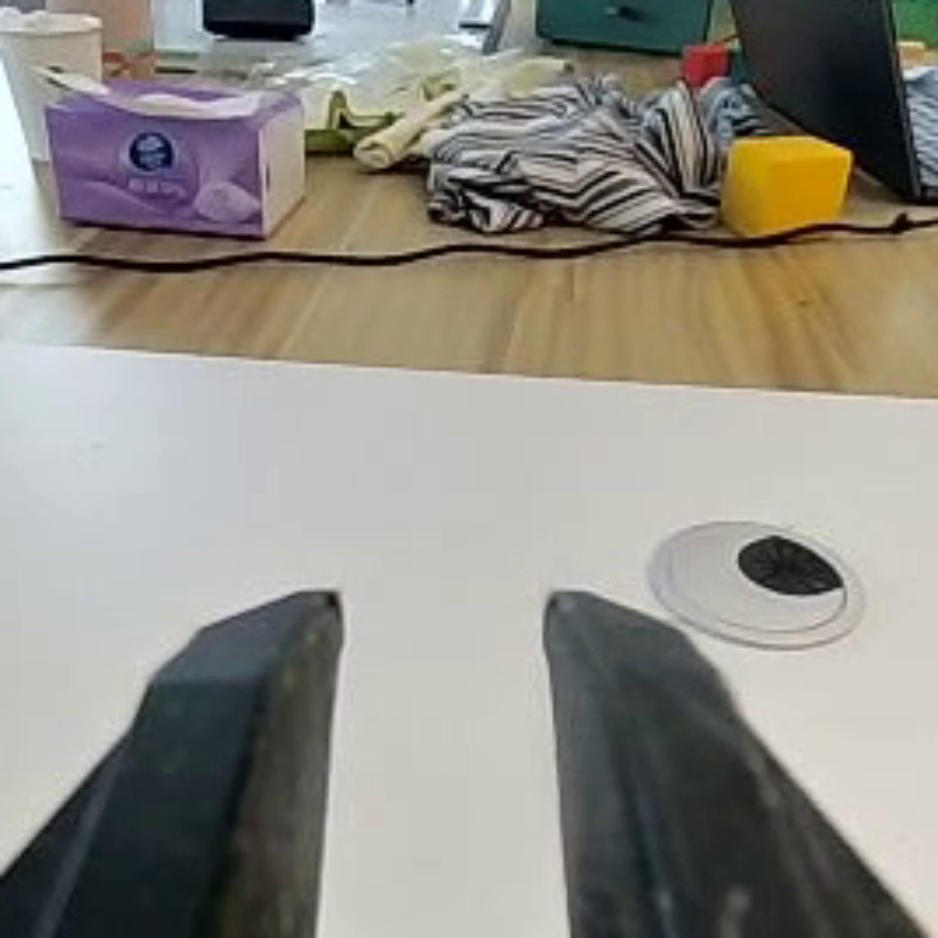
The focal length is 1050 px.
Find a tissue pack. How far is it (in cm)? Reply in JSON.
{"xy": [162, 159], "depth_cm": 55.8}
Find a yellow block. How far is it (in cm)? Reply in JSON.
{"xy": [785, 176], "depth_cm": 56.5}
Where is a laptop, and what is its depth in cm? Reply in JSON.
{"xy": [855, 96], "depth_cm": 65.8}
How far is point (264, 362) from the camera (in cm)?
40.5
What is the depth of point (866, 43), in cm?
62.6
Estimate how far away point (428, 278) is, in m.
0.524
